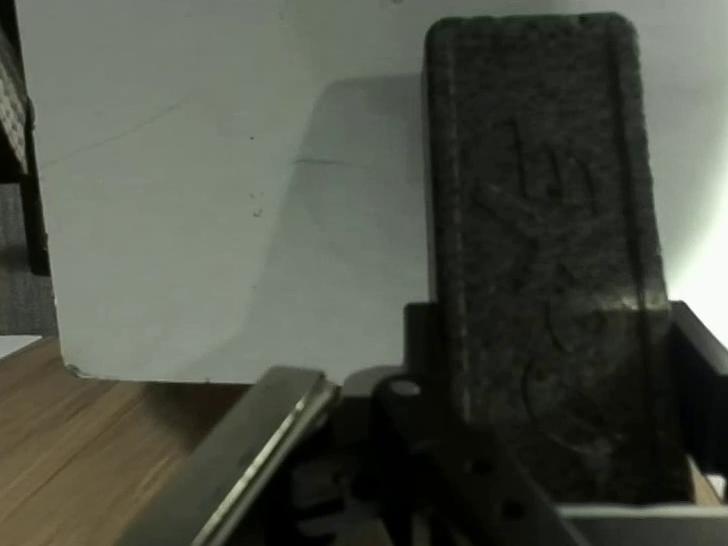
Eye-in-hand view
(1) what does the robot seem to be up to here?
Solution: wiping a whiteboard, it seems
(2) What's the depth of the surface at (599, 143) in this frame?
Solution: The surface at (599, 143) sits about 6.2 inches away.
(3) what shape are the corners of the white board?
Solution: rounded
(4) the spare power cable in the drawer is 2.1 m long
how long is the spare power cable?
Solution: 2.1 m
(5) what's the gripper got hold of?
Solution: a dark grey felt-like block
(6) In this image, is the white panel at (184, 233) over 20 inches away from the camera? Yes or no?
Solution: No.
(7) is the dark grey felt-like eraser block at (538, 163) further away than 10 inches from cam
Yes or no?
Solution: No.
